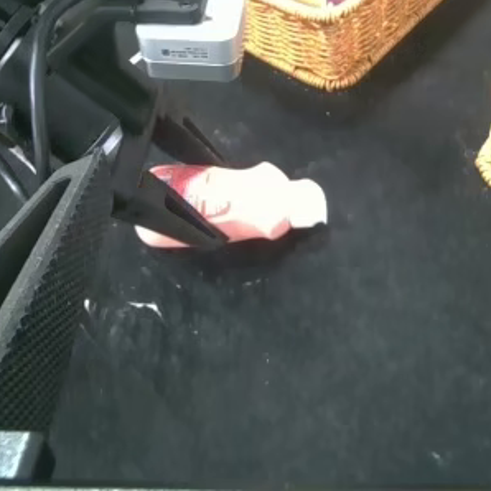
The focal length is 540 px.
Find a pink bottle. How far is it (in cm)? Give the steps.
Position in the image: (259, 203)
Edge pixels: (238, 170), (239, 240)
Apparent size = sqrt((239 - 238)**2 + (240 - 170)**2) = 70 px
Real size ~ 4.1 cm
Distance from the camera = focal length * real size / apparent size = 540 * 4.1 / 70 = 31.6 cm
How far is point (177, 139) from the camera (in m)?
0.33
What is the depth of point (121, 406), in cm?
29.1
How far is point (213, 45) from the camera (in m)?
0.22
